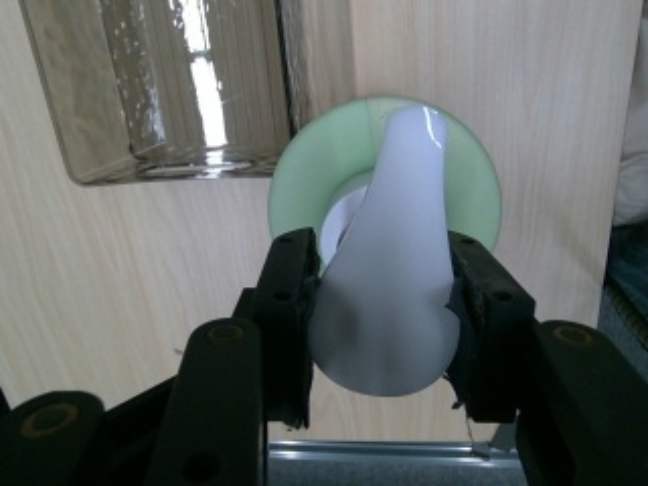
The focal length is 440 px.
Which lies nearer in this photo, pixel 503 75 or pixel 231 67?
pixel 503 75

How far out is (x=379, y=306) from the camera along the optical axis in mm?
91

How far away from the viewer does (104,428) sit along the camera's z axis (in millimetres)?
60

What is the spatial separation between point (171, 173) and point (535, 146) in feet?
0.864

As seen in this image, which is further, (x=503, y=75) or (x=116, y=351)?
(x=116, y=351)

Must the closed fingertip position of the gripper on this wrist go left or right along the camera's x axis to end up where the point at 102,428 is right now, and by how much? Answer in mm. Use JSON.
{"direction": "left", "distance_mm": 42}

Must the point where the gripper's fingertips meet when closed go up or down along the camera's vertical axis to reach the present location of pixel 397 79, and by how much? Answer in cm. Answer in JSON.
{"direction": "up", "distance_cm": 12.6}

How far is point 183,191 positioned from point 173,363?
7.14 inches

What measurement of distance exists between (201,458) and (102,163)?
1.070 ft

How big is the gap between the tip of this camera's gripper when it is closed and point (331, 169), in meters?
0.070

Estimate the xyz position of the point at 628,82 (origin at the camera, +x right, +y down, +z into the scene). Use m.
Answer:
(0.211, -0.112, 0.297)

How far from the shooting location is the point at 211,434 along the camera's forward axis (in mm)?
53

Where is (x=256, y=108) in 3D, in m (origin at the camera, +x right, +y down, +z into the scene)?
(-0.052, -0.103, 0.339)

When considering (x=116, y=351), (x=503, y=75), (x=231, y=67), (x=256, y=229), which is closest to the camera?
(x=503, y=75)

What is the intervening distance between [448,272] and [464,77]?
0.850 feet

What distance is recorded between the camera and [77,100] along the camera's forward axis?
0.303m

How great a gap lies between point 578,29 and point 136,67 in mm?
318

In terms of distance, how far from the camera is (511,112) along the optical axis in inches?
12.36

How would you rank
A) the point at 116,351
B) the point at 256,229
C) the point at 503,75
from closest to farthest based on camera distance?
the point at 503,75 → the point at 256,229 → the point at 116,351

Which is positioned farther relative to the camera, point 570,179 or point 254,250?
point 254,250

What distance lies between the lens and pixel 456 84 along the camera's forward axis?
313 millimetres

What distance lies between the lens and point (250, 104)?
33.8 cm

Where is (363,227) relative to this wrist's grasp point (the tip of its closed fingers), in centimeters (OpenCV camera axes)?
(-0.3, -1.1, -1.4)

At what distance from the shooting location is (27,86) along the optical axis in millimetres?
356

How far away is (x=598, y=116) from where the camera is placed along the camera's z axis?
12.09 inches

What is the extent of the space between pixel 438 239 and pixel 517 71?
26.2 cm

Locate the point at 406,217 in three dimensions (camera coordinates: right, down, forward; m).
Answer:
(0.019, -0.006, 0.100)
